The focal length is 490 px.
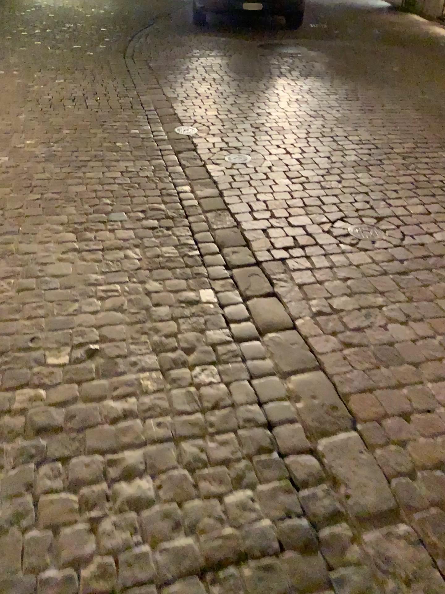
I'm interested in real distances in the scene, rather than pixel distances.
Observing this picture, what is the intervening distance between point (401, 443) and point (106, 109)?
12.9ft

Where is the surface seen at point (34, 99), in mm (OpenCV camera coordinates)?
(-1720, -1755, 4535)

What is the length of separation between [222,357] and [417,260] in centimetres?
119

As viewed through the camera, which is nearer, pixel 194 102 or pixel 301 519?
pixel 301 519

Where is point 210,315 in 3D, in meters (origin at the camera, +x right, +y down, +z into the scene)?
(-0.04, 0.10, 2.02)

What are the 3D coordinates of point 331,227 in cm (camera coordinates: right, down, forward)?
(60, -34, 269)

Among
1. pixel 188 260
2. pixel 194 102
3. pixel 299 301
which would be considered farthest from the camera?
pixel 194 102

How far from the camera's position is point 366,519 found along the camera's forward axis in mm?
1305

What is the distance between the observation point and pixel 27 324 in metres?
1.88

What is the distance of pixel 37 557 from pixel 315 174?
280 cm

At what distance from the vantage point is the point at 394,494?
137cm

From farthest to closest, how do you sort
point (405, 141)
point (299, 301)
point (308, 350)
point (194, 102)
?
point (194, 102) > point (405, 141) > point (299, 301) > point (308, 350)

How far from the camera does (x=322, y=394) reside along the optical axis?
1.67m

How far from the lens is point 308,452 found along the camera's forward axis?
1475mm

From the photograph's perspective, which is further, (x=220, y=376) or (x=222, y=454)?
(x=220, y=376)

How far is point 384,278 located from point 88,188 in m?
1.82

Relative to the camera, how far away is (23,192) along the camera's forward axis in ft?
9.50

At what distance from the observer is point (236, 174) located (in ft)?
10.8

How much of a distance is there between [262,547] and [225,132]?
3388 mm

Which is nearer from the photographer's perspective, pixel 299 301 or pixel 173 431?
pixel 173 431

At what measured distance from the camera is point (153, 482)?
1.36 metres

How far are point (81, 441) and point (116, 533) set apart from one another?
0.32m

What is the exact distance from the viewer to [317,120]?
14.3 ft
